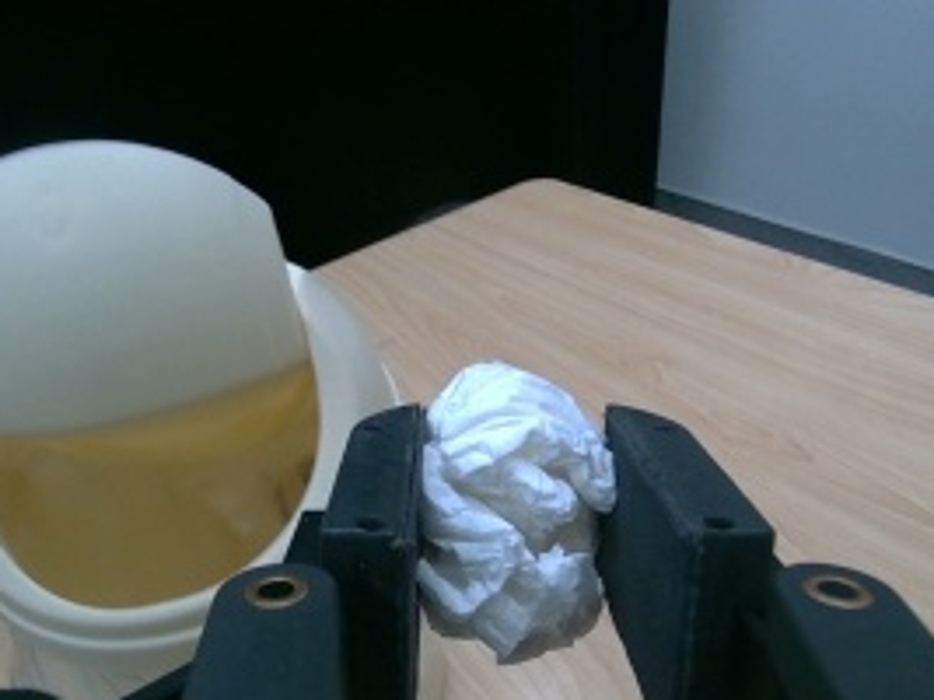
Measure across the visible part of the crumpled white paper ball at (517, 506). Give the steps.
Physical size ~ 3.7 cm
Edges: (508, 663), (525, 373)
Apparent size = sqrt((525 - 508)**2 + (663 - 373)**2) = 290 px
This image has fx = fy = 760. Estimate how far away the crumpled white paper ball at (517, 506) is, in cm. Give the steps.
Distance = focal length * physical size / apparent size = 760 * 3.7 / 290 = 9.7 cm
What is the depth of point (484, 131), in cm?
149.0
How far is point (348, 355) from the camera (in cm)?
20.8
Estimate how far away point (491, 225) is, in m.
0.659
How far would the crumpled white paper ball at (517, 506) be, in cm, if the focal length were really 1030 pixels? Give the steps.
Distance = focal length * physical size / apparent size = 1030 * 3.7 / 290 = 13.1 cm
